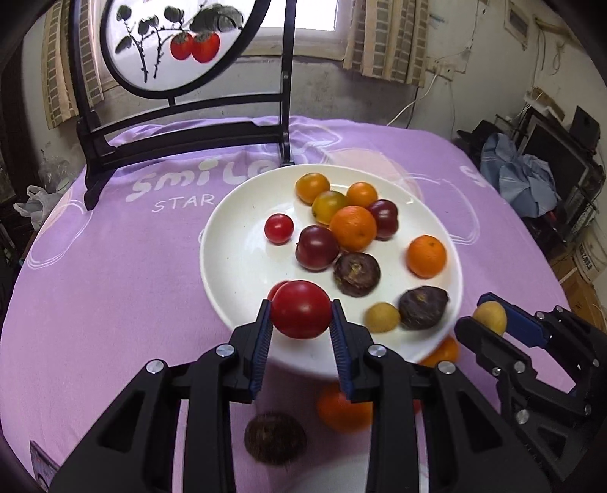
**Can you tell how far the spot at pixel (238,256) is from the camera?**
That's 219 mm.

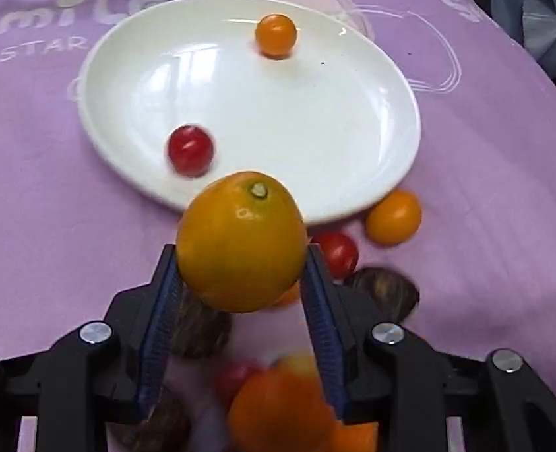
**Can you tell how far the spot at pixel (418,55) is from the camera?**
That's 386 mm.

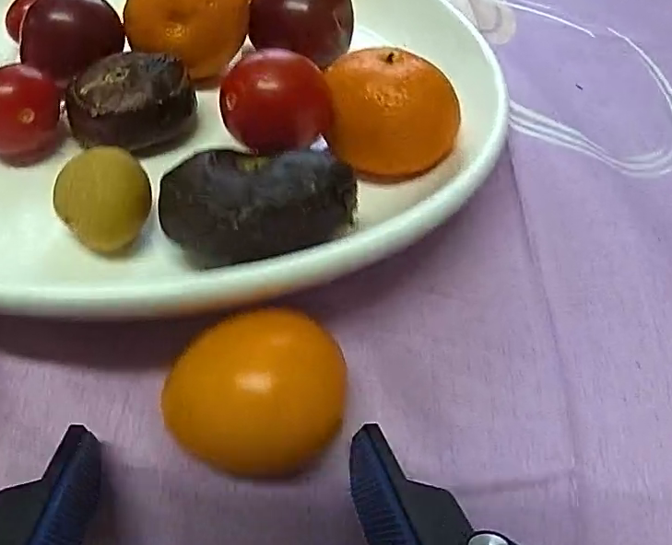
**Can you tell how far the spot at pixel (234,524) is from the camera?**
That's 112 mm.

